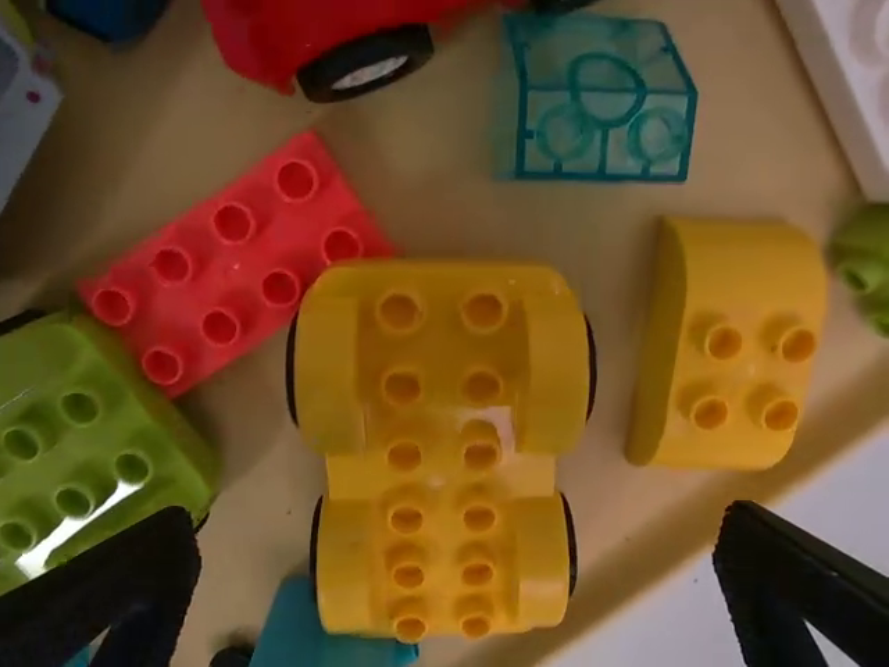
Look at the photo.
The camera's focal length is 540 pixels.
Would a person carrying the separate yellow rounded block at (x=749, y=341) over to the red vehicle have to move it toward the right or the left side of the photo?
left
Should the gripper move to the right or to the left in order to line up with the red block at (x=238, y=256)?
left
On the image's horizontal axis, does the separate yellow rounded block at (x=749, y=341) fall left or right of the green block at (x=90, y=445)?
right
